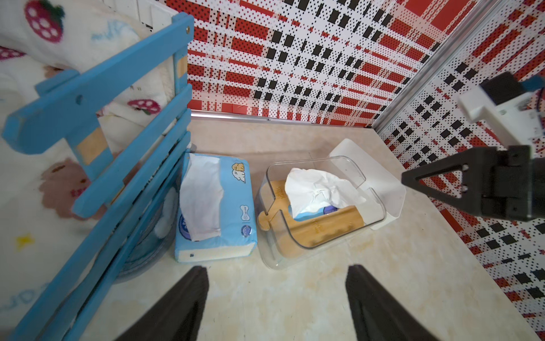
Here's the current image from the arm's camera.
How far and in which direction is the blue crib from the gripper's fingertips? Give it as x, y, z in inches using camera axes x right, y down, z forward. (-4.3, -2.9, 0.0)
